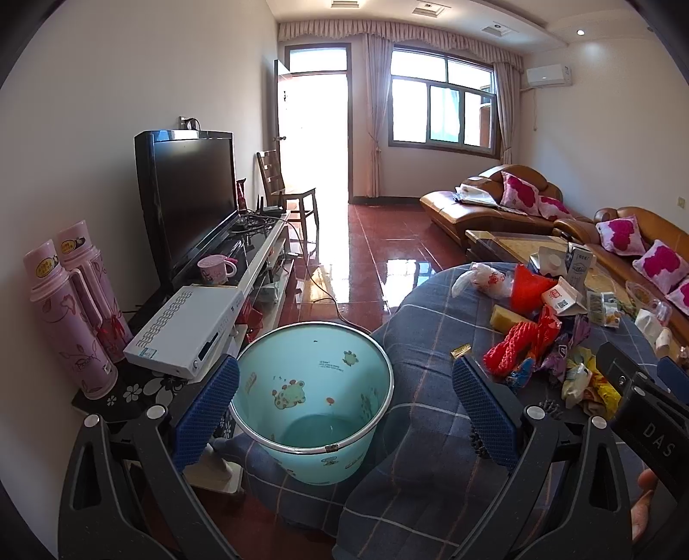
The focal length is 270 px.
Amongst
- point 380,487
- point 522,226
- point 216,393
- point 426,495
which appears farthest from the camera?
point 522,226

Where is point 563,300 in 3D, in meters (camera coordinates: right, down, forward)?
(0.353, 0.028, 0.320)

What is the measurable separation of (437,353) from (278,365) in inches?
9.94

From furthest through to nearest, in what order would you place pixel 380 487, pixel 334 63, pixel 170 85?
pixel 334 63 > pixel 170 85 > pixel 380 487

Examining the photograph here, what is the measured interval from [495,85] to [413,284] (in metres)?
3.71

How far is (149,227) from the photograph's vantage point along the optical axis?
602mm

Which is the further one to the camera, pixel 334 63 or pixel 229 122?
pixel 334 63

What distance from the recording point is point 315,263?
2.04m

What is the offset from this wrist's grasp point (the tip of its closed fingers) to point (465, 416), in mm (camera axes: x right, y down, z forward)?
(131, 110, 110)

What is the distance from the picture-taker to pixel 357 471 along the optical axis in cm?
37.4

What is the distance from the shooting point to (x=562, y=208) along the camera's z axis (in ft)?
6.69

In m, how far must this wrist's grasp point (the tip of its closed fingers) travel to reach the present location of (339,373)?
0.34

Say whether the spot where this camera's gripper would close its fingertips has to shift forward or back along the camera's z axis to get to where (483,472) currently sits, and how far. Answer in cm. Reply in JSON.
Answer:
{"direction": "forward", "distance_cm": 5.1}

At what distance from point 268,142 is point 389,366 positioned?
2.89 meters

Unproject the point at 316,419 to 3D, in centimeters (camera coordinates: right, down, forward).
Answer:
(-5.6, 27.0, 47.7)

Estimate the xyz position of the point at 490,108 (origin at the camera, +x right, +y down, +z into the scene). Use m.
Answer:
(2.254, -2.695, 2.996)

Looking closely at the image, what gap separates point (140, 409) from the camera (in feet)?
1.28

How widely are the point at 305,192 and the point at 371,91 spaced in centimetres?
190.2

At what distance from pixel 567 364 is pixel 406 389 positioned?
0.773 feet

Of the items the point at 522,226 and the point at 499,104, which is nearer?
the point at 522,226

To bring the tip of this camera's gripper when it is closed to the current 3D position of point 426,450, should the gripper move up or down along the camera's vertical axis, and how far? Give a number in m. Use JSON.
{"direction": "down", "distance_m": 0.135}

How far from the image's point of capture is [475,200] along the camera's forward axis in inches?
83.57

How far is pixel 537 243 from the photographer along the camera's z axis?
1.20 m

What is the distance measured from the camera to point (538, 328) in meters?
0.30

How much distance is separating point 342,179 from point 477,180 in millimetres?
1852

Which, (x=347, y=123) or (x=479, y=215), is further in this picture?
(x=347, y=123)

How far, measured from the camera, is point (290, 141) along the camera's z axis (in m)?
2.76
